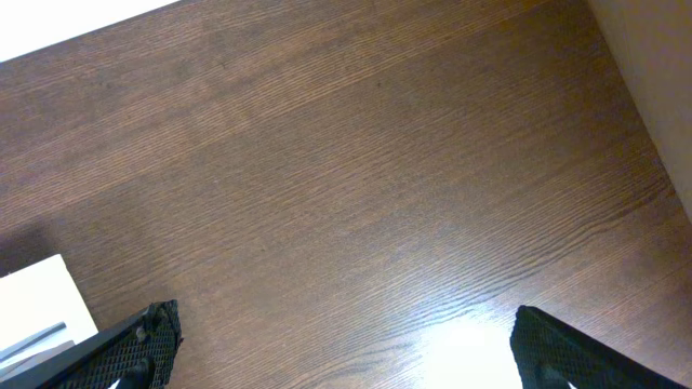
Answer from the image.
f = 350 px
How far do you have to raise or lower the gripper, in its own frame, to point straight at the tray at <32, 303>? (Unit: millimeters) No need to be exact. down 147
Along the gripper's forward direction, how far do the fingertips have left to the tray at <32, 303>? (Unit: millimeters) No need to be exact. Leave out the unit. 167
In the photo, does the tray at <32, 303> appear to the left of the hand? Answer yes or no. yes
